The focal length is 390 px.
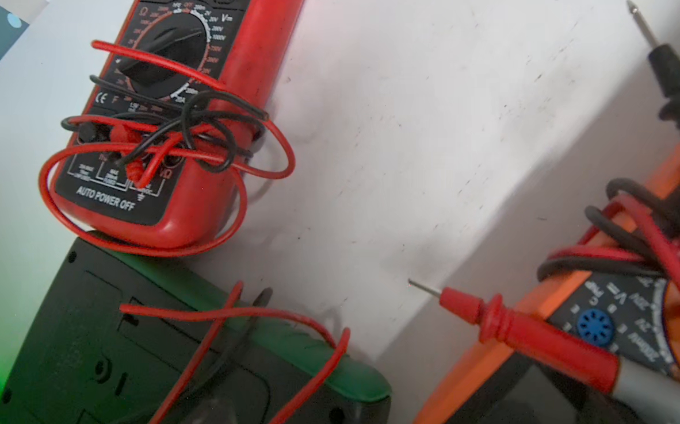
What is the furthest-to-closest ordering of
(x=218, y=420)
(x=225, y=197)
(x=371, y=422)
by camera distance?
(x=225, y=197) → (x=371, y=422) → (x=218, y=420)

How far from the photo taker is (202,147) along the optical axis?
0.573ft

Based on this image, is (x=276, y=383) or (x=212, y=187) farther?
(x=212, y=187)

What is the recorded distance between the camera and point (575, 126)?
14.1cm

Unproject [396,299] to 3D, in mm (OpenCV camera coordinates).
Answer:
(24, 34, 162)

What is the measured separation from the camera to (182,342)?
162mm

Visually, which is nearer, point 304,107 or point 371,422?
point 371,422

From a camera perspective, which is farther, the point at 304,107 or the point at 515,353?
the point at 304,107

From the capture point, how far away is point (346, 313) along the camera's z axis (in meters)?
0.171

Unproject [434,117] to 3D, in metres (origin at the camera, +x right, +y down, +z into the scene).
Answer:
(0.043, -0.040, 0.169)

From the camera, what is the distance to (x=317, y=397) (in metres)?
0.131

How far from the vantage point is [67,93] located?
0.290m

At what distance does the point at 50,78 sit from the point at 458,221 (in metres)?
0.297

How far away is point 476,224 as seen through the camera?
152 millimetres

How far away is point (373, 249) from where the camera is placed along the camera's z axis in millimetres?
171

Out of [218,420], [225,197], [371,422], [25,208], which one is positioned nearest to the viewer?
[218,420]

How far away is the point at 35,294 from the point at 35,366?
2.93 inches

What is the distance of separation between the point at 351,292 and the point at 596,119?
12.2 centimetres

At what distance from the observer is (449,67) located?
17.0 cm

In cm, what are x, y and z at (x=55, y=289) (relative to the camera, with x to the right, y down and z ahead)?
(-12.8, 3.3, 20.7)

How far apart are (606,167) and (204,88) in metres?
0.172

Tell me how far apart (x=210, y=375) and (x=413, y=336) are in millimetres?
75

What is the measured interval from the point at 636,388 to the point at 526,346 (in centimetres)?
2.6
